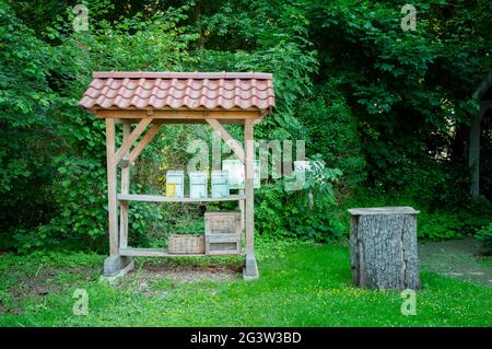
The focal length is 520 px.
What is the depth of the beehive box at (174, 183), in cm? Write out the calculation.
Endpoints: (175, 169), (174, 197)
Actual span ≈ 39.3 cm
Apparent span = √((175 − 174)² + (197 − 169)²) = 28 px
Distance = focal length × actual span ÷ apparent span = 520 × 39.3 ÷ 28 = 729.9 cm
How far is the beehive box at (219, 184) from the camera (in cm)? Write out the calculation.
Endpoints: (219, 170), (220, 197)
Actual span ≈ 38.9 cm
Apparent span = √((220 − 219)² + (197 − 170)²) = 27 px
Distance = focal length × actual span ÷ apparent span = 520 × 38.9 ÷ 27 = 749.2 cm
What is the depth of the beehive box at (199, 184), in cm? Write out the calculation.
Endpoints: (198, 170), (198, 198)
Actual span ≈ 38.3 cm
Apparent span = 198 − 170 = 28 px
Distance = focal length × actual span ÷ apparent span = 520 × 38.3 ÷ 28 = 711.3 cm
